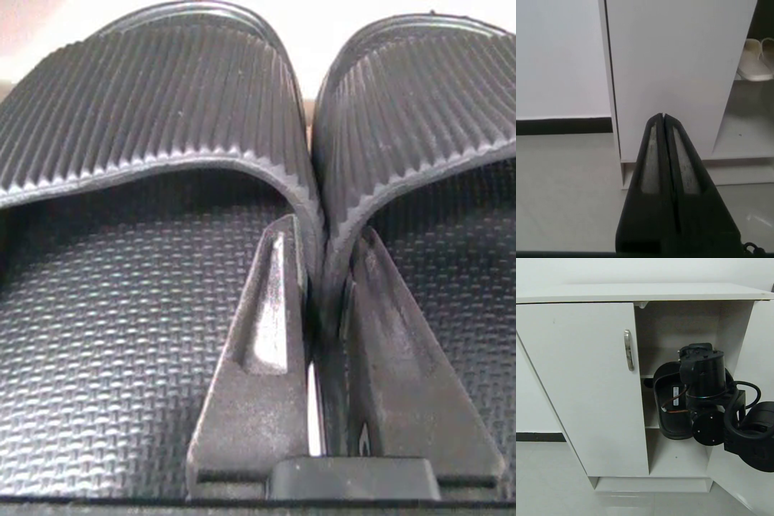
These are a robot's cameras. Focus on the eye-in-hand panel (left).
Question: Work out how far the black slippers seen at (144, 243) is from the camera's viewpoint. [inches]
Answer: 8.8 inches.

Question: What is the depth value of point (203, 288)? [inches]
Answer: 8.6 inches.

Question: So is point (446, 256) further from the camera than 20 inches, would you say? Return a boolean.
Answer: False

